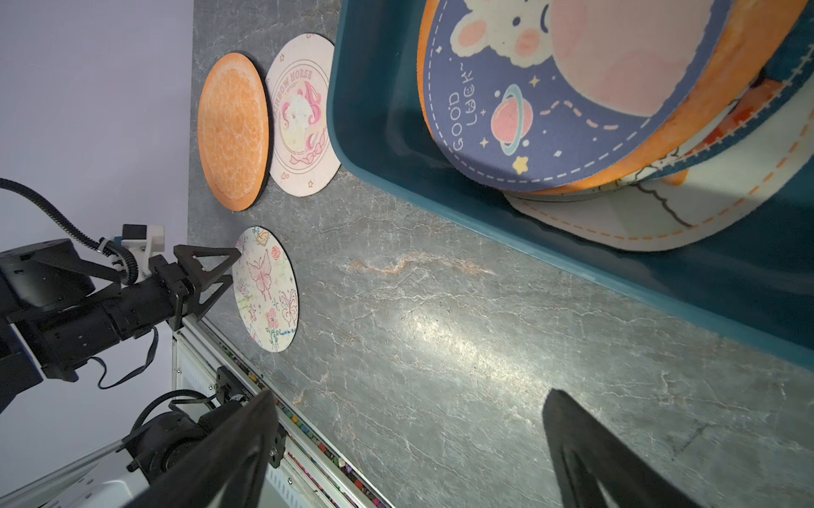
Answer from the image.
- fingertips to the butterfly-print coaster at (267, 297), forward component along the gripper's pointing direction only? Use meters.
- 0.296 m
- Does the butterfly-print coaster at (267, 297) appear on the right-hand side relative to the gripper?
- No
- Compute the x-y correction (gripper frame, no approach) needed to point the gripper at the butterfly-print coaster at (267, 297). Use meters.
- Left 0.217 m, then down 0.169 m
